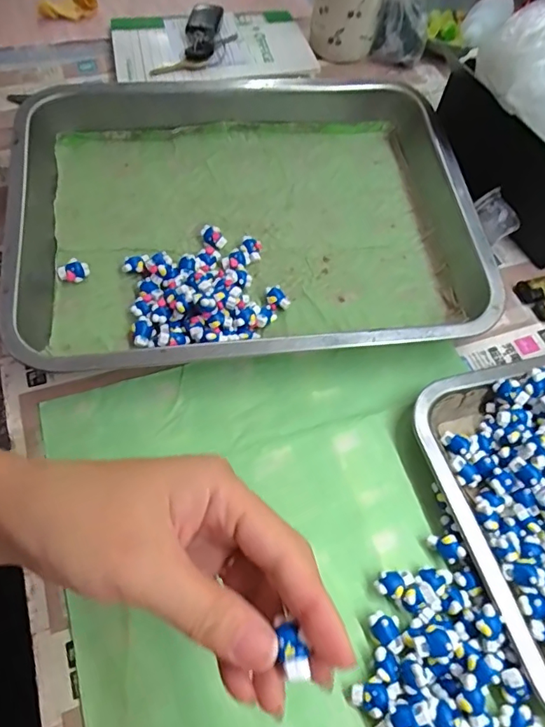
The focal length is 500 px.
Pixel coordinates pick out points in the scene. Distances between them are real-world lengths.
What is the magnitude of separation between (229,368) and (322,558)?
0.143 metres

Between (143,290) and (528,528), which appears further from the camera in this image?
(143,290)

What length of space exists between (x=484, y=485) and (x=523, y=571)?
0.053 metres

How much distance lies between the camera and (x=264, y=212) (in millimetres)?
432

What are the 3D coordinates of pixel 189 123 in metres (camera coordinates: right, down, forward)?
(-0.076, -0.219, 0.454)

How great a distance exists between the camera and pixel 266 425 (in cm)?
34.2

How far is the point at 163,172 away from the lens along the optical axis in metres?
0.436

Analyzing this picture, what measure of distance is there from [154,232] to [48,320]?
4.50 inches

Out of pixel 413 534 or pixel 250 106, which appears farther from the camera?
pixel 250 106

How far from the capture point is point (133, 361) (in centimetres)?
31.6

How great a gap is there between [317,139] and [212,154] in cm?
10.0

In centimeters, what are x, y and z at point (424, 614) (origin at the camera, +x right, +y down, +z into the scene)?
(8.6, 14.3, 28.6)

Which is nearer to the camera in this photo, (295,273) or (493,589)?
(493,589)

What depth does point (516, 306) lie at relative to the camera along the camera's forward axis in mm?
412

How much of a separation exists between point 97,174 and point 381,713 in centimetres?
45.1

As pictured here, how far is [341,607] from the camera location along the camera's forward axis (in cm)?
29.0

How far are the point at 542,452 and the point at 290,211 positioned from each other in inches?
10.67

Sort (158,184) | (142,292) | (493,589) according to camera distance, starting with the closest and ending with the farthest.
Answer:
(493,589), (142,292), (158,184)

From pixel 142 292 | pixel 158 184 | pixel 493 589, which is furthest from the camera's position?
pixel 158 184

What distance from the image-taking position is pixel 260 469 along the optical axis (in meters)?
0.327

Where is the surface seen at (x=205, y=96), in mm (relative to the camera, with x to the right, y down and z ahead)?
(-60, -237, 441)

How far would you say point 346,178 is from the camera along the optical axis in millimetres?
460

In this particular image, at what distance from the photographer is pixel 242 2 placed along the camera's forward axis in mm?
595
